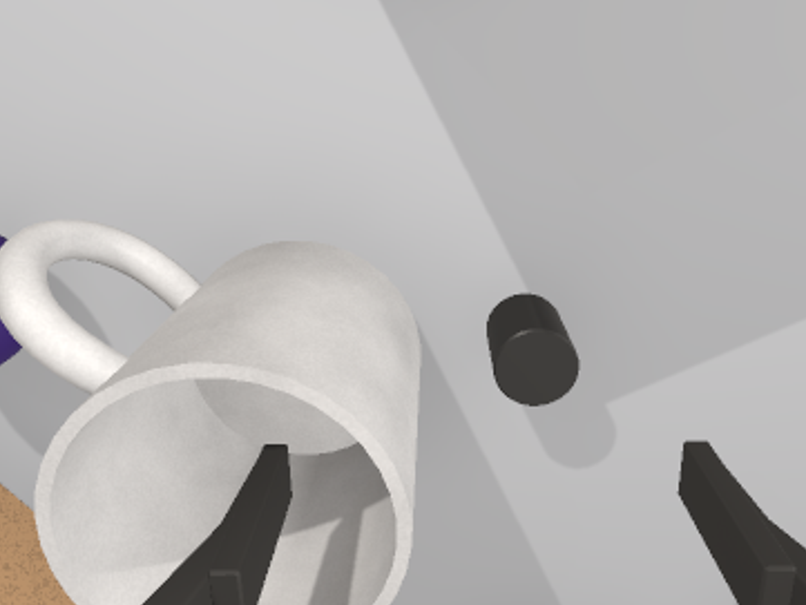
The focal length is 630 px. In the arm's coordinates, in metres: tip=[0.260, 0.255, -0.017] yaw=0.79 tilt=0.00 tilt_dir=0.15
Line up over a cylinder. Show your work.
Cylinder: pixel (530, 351)
Spot straight below the gripper: (470, 349)
Gap right in the image ≈ 0.015 m
Gap up in the image ≈ 0.013 m
Image right, in the arm's axes = (cos(yaw), sin(yaw)) = (cos(0.79), sin(0.79)) = (0.704, 0.710)
Image up, in the arm's axes = (-sin(yaw), cos(yaw)) = (-0.710, 0.704)
Move = gap right × image right + gap up × image up = 0.015 × (0.704, 0.710) + 0.013 × (-0.710, 0.704) = (0.001, 0.020) m
Target = tip + move = (0.260, 0.255) + (0.001, 0.020) = (0.261, 0.275) m
Distance to move = √(0.001² + 0.020²) = 0.02002 m
Lined up already (within 0.02 m)? 0.02002 ≥ 0.02, so no
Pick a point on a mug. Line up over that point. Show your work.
Mug: pixel (215, 431)
Spot straight below the gripper: (470, 349)
Gap right in the image ≈ -0.079 m
Gap up in the image ≈ -0.022 m
Image right, in the arm's axes = (cos(yaw), sin(yaw)) = (cos(0.79), sin(0.79)) = (0.704, 0.710)
Image up, in the arm's axes = (-sin(yaw), cos(yaw)) = (-0.710, 0.704)
Move = gap right × image right + gap up × image up = -0.079 × (0.704, 0.710) + (-0.022) × (-0.710, 0.704) = (-0.040, -0.072) m
Target = tip + move = (0.260, 0.255) + (-0.040, -0.072) = (0.220, 0.183) m
Distance to move = √((-0.040)² + (-0.072)²) = 0.082 m
Lined up already (within 0.02 m)? 0.082 ≥ 0.02, so no
